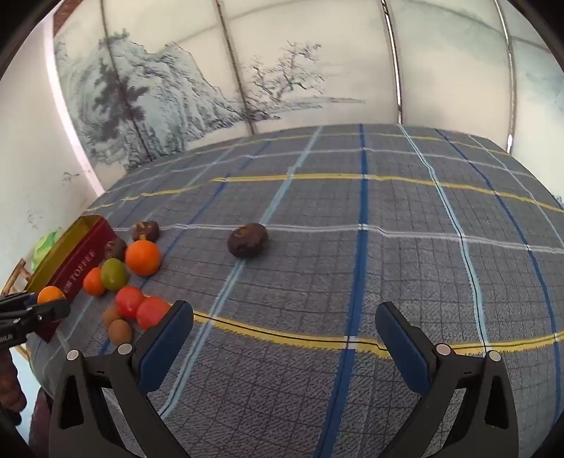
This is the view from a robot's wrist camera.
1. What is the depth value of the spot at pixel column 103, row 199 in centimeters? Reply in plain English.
Measured from the camera, the spot at pixel column 103, row 199 is 54.8cm away.
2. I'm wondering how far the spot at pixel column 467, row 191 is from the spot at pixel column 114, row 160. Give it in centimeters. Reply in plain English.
A straight line from the spot at pixel column 114, row 160 to the spot at pixel column 467, row 191 would be 128.7cm long.
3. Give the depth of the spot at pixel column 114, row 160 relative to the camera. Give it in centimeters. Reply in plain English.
In this image, the depth of the spot at pixel column 114, row 160 is roughly 82.2cm.
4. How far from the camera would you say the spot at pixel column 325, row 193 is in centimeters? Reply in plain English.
From the lens, the spot at pixel column 325, row 193 is about 25.7cm away.
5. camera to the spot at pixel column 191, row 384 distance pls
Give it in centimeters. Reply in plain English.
Seen from the camera, the spot at pixel column 191, row 384 lies at a depth of 11.1cm.
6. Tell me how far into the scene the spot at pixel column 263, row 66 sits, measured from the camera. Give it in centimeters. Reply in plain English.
Seen from the camera, the spot at pixel column 263, row 66 lies at a depth of 54.8cm.
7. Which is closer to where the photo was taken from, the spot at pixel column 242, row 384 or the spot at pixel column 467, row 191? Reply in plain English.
Out of the spot at pixel column 242, row 384 and the spot at pixel column 467, row 191, closest to the camera is the spot at pixel column 242, row 384.
